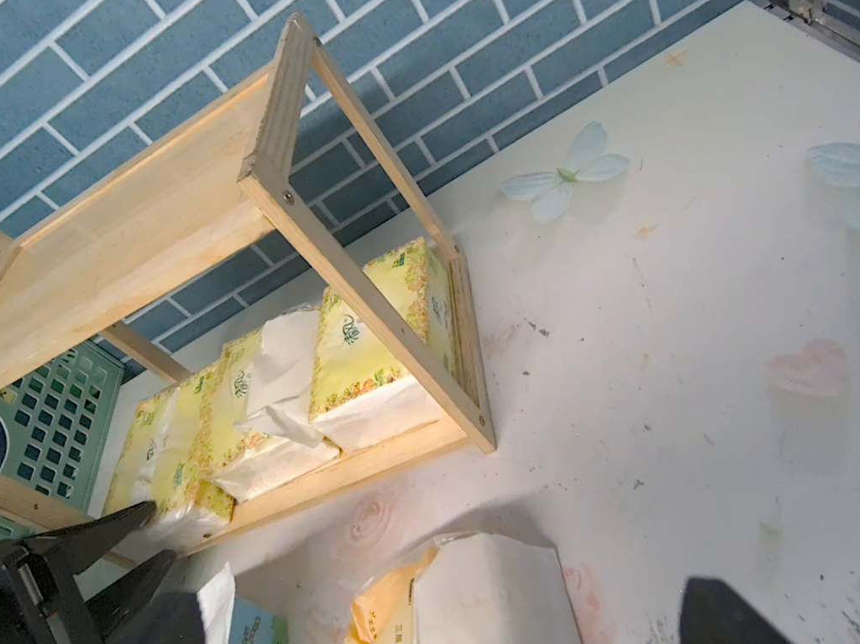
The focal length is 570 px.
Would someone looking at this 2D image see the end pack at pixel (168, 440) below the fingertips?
No.
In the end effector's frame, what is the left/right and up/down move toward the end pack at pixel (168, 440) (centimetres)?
It's 20.6 cm to the left and 21.8 cm down.
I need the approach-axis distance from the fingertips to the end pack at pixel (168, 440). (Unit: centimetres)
Estimated 28.5 cm.
